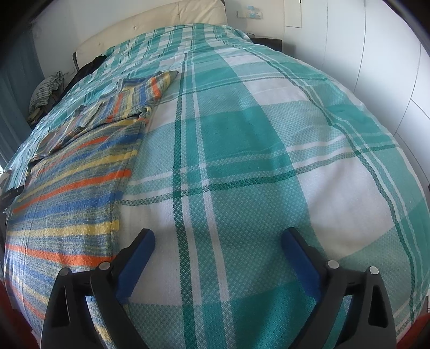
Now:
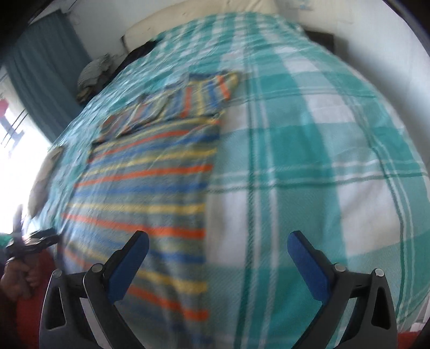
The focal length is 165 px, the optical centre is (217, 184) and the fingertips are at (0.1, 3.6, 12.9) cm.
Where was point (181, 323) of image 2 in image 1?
out of view
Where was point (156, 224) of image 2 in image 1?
[69, 251]
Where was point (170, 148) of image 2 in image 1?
[89, 156]
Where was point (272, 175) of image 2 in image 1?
[205, 173]
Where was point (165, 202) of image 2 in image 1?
[77, 222]
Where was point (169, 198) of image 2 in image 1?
[81, 216]
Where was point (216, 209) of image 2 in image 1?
[134, 228]
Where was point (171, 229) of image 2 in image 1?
[82, 257]
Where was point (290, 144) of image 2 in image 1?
[227, 130]
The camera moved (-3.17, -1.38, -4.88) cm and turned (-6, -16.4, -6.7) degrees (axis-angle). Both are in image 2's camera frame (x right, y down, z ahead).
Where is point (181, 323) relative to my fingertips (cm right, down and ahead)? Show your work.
Match in image 1: out of view, so can't triangulate
Depth ≈ 11.8 cm
Right of the camera ≈ -3.6 cm
Down from the camera ≈ 13.9 cm
Offset = (right, down, depth) - fingertips = (-3.6, 13.9, 11.8) - (0.1, 3.6, 12.9) = (-3.7, 10.3, -1.1) cm
Is that point where the fingertips would close? no
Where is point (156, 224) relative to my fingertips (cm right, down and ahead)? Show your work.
Match in image 1: (69, 251)
Lens distortion: too large to triangulate
Depth ≈ 18.1 cm
Right of the camera ≈ -7.3 cm
Down from the camera ≈ 4.7 cm
Offset = (right, down, depth) - fingertips = (-7.3, 4.7, 18.1) - (0.1, 3.6, 12.9) = (-7.4, 1.1, 5.2) cm
Is that point where the fingertips would close? no
